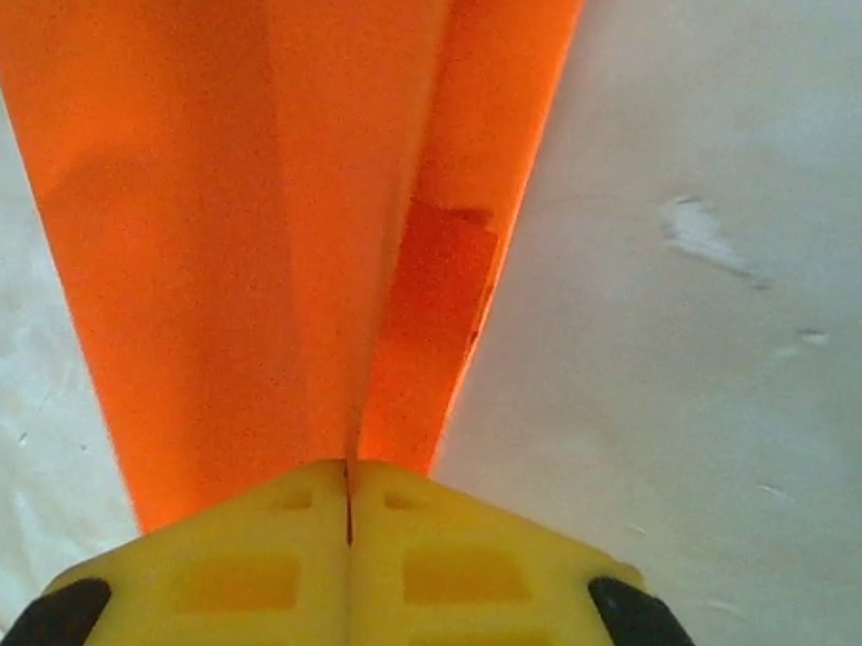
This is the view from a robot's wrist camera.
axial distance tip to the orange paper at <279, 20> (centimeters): 5
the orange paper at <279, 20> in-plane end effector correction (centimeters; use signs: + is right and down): [-1, -5]
